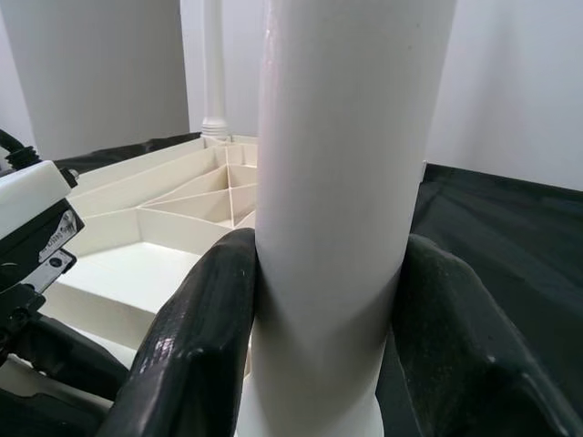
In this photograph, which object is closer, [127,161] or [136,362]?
[136,362]

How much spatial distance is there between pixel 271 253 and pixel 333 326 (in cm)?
2.0

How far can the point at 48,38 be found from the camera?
0.864m

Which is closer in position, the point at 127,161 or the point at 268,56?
the point at 268,56

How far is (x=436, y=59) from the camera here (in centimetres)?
6.6

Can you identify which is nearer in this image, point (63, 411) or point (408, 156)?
point (408, 156)

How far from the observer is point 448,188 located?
1.743 feet

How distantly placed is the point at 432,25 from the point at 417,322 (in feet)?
0.180

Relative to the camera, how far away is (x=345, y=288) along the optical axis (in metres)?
0.071

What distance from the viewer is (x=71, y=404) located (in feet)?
0.554

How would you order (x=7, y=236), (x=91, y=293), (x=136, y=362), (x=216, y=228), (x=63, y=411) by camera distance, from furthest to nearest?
(x=216, y=228), (x=91, y=293), (x=63, y=411), (x=7, y=236), (x=136, y=362)

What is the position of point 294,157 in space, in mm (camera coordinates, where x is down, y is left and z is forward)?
(-10, -1, 67)

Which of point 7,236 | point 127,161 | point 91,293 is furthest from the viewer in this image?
point 127,161

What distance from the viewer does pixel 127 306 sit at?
0.749 ft

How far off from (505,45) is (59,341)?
0.598m

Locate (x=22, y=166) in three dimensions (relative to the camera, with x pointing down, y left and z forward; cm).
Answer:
(-1.8, 10.9, 14.7)

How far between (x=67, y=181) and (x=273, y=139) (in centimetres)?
11.7

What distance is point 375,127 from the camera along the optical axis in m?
0.064

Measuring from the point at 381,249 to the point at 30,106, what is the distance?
1066 millimetres

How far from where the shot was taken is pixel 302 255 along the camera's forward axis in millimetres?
70

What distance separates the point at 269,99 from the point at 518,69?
559 millimetres

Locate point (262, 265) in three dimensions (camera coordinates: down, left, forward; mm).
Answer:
(12, 6, 78)

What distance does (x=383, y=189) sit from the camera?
6.7 cm
